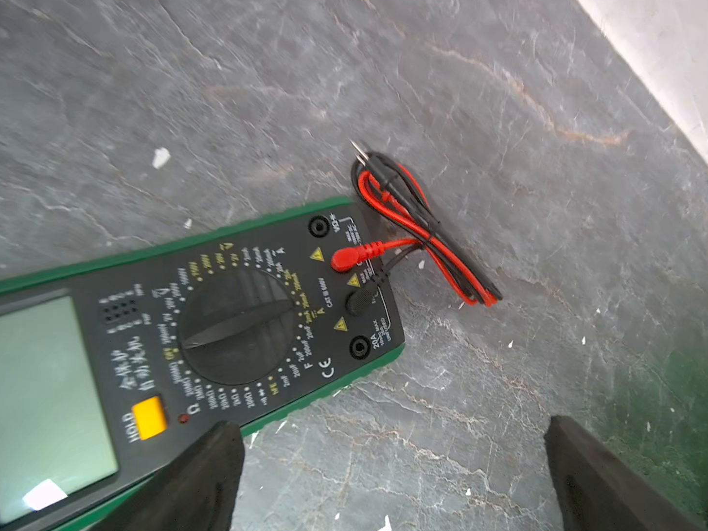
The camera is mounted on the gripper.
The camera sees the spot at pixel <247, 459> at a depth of 160mm.
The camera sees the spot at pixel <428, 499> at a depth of 169mm.
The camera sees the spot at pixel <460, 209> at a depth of 201mm.
